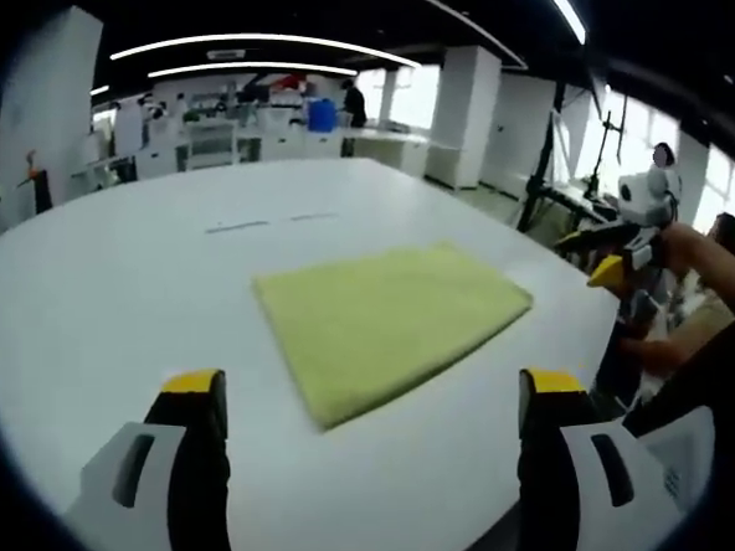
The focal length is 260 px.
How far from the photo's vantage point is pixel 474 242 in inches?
21.29

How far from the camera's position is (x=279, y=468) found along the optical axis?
6.13 inches

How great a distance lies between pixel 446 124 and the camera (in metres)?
3.89

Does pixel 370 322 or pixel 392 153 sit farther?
pixel 392 153

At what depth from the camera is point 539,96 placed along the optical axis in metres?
3.15

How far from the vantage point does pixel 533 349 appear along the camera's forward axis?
11.43 inches

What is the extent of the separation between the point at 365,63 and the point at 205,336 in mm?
7527

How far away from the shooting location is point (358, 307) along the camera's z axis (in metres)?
0.33

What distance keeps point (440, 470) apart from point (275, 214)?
0.53m

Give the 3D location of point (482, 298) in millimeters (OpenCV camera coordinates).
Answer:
(174, 36, 373)

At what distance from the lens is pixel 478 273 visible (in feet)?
1.42

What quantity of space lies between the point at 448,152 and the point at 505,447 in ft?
14.47

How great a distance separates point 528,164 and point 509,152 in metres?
0.45

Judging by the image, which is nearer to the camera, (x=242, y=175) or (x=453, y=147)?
(x=242, y=175)

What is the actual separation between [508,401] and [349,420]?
0.540 feet

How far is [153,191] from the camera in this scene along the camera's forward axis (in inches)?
23.72

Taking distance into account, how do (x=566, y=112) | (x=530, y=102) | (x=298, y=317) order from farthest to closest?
(x=530, y=102) → (x=566, y=112) → (x=298, y=317)

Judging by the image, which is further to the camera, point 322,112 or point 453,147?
point 453,147

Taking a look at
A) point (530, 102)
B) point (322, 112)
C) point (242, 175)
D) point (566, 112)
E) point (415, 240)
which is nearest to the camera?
point (415, 240)

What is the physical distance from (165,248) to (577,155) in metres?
5.07

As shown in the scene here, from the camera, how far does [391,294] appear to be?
35.4 centimetres

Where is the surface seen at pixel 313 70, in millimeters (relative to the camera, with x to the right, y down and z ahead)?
(-1418, -5233, 5147)

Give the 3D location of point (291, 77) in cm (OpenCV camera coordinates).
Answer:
(-192.7, -486.7, 497.7)
